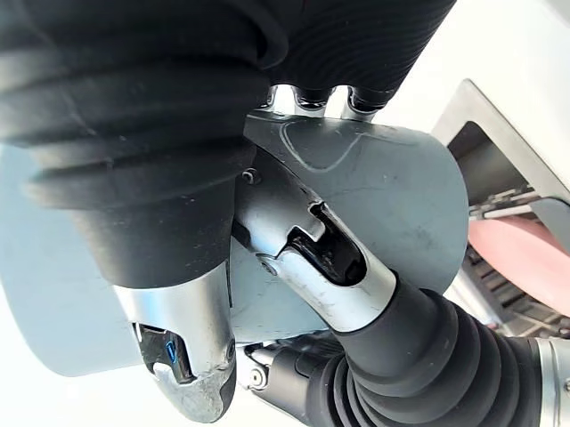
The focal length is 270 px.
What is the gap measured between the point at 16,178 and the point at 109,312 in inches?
1.97

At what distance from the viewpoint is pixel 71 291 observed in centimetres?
8.1

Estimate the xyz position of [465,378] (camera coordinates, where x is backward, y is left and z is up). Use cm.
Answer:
(-9.2, -6.4, -5.3)

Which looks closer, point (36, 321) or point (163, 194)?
point (163, 194)

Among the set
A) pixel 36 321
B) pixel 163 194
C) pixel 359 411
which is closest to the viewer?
pixel 163 194

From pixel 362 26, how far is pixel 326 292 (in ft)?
0.219

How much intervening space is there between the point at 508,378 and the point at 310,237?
0.099 meters

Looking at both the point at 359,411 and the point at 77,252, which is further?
the point at 359,411

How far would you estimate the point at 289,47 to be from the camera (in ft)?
0.217

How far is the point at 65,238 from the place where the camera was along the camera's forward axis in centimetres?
8.0

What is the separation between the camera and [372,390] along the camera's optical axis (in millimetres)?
98

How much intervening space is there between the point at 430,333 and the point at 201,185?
8.8 centimetres

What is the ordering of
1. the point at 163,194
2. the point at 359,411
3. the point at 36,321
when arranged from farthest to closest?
1. the point at 359,411
2. the point at 36,321
3. the point at 163,194

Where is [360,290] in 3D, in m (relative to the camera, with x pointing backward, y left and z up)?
(-0.077, -0.023, -0.019)

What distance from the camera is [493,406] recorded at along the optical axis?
9.8 centimetres

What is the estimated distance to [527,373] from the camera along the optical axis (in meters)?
0.103

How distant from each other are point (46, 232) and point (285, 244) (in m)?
0.071

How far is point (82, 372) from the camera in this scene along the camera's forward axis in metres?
0.087

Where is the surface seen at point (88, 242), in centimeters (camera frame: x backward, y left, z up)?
(-6.3, 4.4, -0.4)

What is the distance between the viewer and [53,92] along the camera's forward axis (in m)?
0.040

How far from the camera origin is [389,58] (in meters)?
0.076
